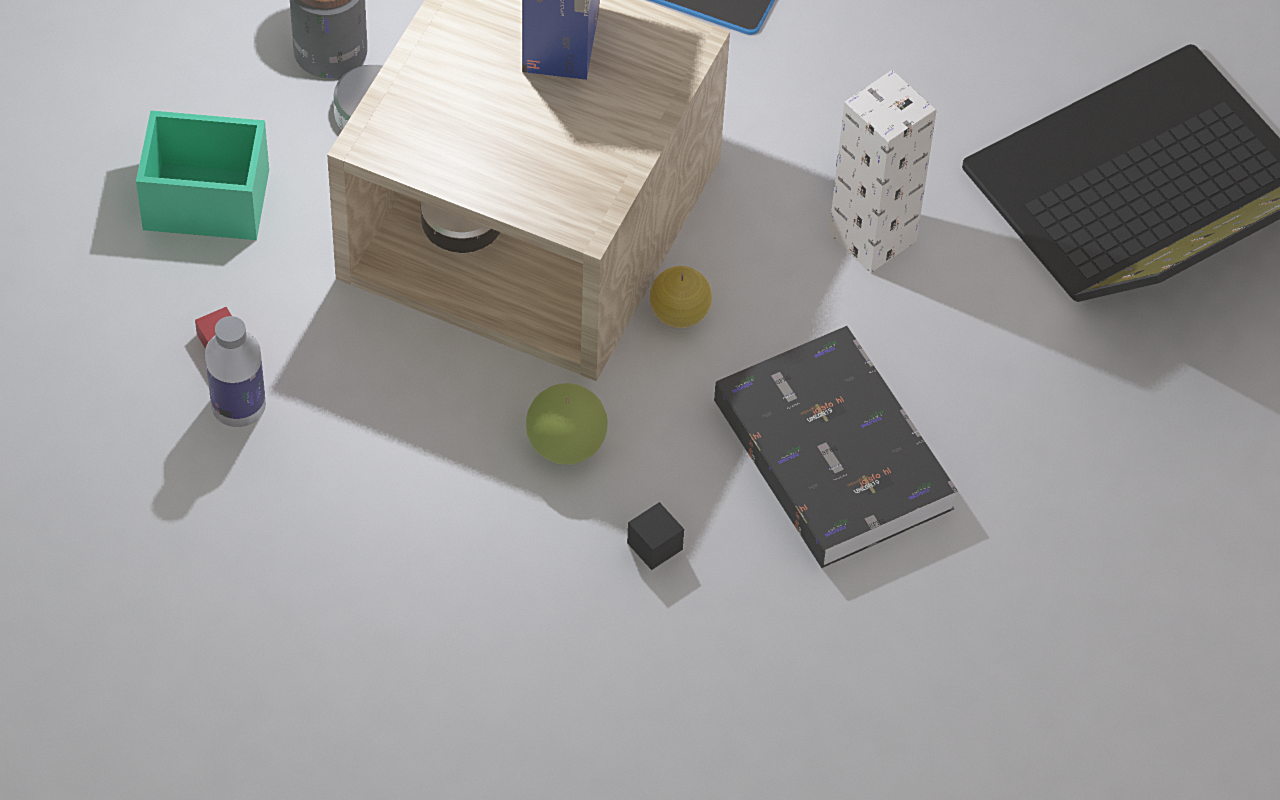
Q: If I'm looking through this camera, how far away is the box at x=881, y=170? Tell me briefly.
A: The depth of the box at x=881, y=170 is 3.73 meters.
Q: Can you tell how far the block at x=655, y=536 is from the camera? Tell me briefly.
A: Measured from the camera, the block at x=655, y=536 is 3.65 meters away.
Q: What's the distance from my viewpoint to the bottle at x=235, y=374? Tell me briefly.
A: The camera is separated from the bottle at x=235, y=374 by 3.67 meters.
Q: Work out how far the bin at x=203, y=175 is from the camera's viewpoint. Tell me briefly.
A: The camera is separated from the bin at x=203, y=175 by 3.92 meters.
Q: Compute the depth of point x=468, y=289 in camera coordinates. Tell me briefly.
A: From the viewpoint of this photo, point x=468, y=289 is 3.83 meters away.
